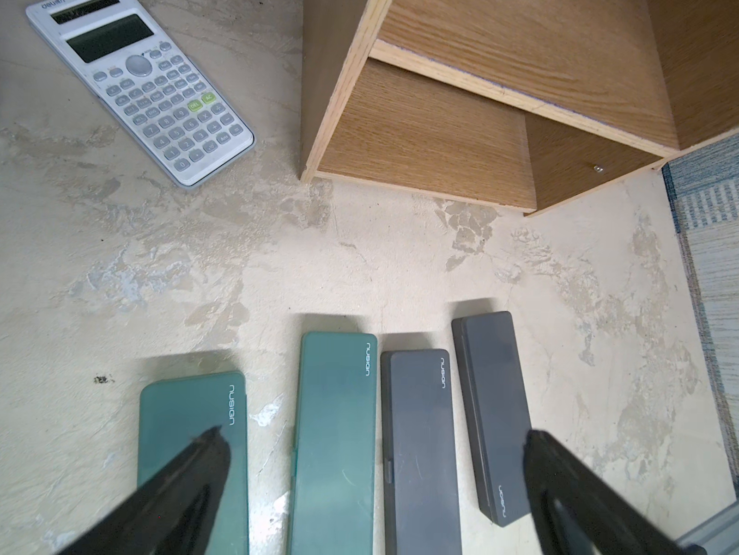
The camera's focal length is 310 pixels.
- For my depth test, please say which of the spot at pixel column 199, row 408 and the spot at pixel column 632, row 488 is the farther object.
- the spot at pixel column 632, row 488
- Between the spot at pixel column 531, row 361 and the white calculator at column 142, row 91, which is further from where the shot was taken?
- the spot at pixel column 531, row 361
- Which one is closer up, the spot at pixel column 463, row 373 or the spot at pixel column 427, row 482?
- the spot at pixel column 427, row 482
